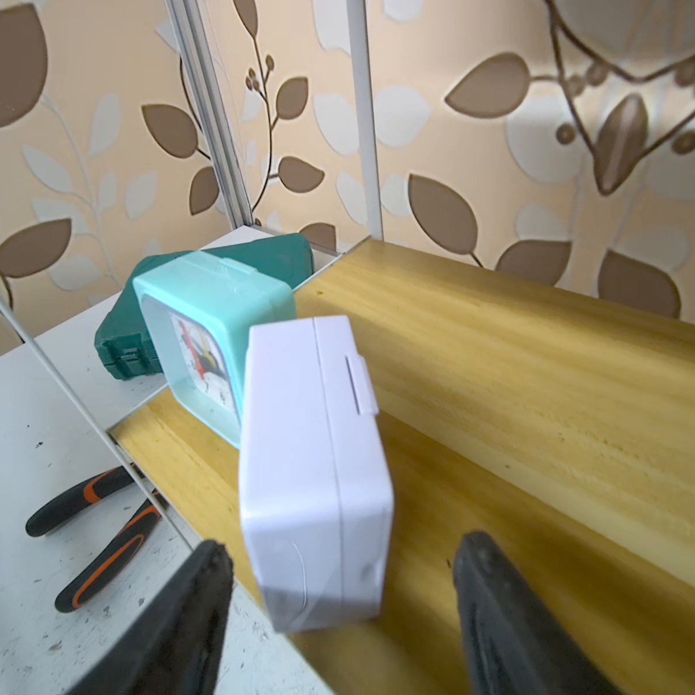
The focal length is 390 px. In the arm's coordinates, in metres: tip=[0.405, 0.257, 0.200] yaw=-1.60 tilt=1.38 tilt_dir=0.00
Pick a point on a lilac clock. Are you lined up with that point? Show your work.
Lilac clock: pixel (317, 470)
Where the gripper would land if lowered straight down: (338, 562)
Gap right in the picture ~ -0.001 m
Gap up in the picture ~ 0.006 m
Picture right, in the arm's axes = (cos(yaw), sin(yaw)) = (cos(-1.60), sin(-1.60)) = (-0.029, -1.000)
Picture up, in the arm's axes = (-sin(yaw), cos(yaw)) = (1.000, -0.029)
Move = gap right * picture right + gap up * picture up = -0.001 * (-0.029, -1.000) + 0.006 * (1.000, -0.029) = (0.006, 0.001) m
New position = tip + move = (0.405, 0.257) + (0.006, 0.001) = (0.411, 0.258) m
Distance to move = sqrt(0.006**2 + 0.001**2) = 0.006 m
Lined up (within 0.02 m)? 0.006 < 0.02, so yes
